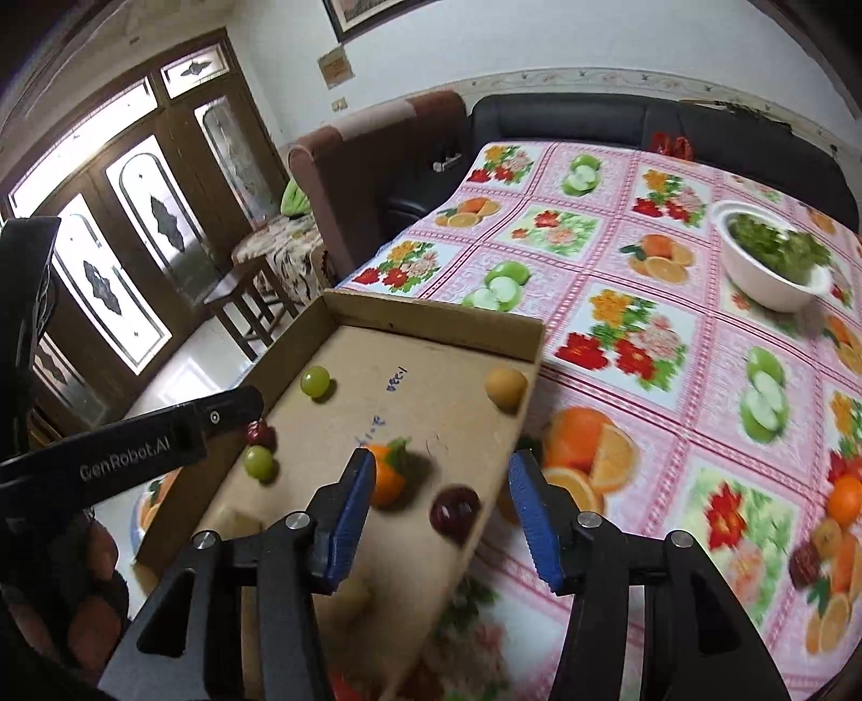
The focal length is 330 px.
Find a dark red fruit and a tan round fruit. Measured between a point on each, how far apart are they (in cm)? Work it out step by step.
Dark red fruit: pixel (455, 513), depth ~ 15.0 cm
Tan round fruit: pixel (505, 386), depth ~ 19.8 cm
Gap across the image ~ 6.7 cm
Depth gap = 19.8 - 15.0 = 4.8 cm
Distance = sqrt(gap across the image**2 + depth gap**2) = sqrt(6.7**2 + 4.8**2) = 8.2 cm
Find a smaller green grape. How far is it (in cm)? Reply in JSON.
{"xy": [258, 463], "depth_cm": 20.1}
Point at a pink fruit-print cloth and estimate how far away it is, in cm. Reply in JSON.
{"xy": [647, 334], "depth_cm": 21.7}
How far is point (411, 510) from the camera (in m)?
0.18
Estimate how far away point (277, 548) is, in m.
0.06
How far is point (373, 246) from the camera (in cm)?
136.9
